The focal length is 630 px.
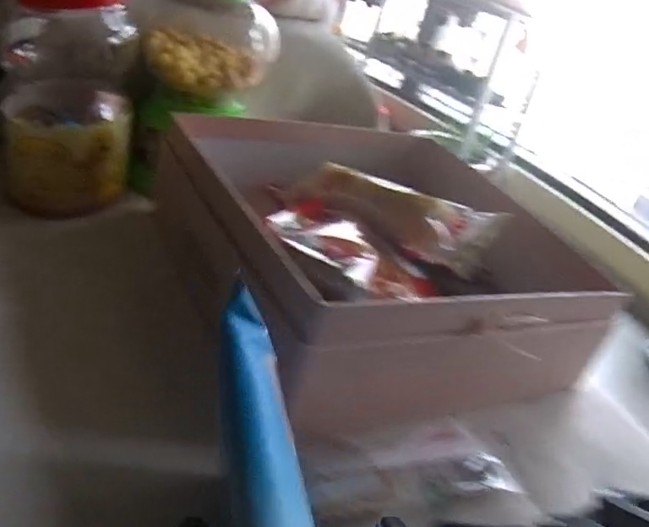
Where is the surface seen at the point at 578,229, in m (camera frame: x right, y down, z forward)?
(0.943, -0.155, 2.235)

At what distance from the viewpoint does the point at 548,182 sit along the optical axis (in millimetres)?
2404

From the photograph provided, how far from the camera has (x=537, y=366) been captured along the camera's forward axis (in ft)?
0.997

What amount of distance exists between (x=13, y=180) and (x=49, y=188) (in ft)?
0.088

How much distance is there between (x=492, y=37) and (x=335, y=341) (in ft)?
8.113

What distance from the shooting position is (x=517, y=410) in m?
0.313

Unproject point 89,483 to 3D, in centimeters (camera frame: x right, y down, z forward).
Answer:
(-8.5, 7.8, 20.8)

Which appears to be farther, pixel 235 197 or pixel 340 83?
pixel 340 83

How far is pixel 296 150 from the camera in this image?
402mm

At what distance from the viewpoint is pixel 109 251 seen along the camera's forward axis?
1.130ft

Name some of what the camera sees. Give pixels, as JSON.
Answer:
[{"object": "blue snack packet", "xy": [271, 464]}]

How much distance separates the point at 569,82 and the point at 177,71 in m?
2.475

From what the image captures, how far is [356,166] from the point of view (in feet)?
1.404

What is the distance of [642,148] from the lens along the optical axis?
7.582 ft

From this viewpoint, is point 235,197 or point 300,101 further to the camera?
point 300,101

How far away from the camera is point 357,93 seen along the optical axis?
0.534 metres

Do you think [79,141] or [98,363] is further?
[79,141]

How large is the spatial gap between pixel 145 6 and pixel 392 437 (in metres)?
0.308
